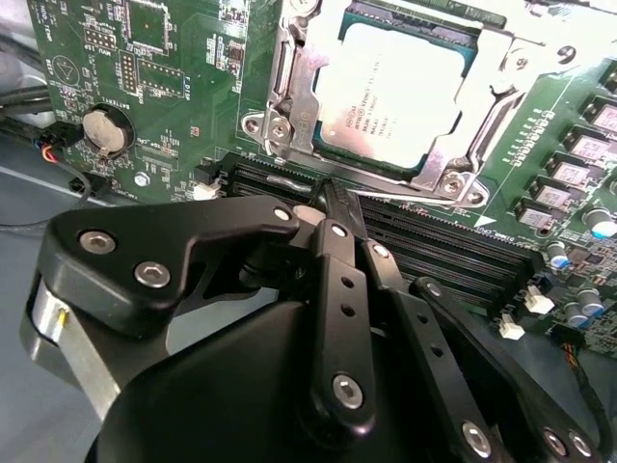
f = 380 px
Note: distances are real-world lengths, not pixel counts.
point-to-point distance the spot at <294, 116>–the spot at <539, 371>: 16 cm
lens-to-spot at <294, 116> distance: 14 cm
the spot at <334, 394> distance from lens: 6 cm
depth of the spot at <172, 223>: 9 cm
the spot at <208, 264> vs the spot at <539, 371> nearer camera: The spot at <208, 264>
the spot at <312, 263> / the spot at <334, 394> distance: 5 cm
proximity winner the spot at <117, 294> vs the spot at <312, 263>: The spot at <117, 294>
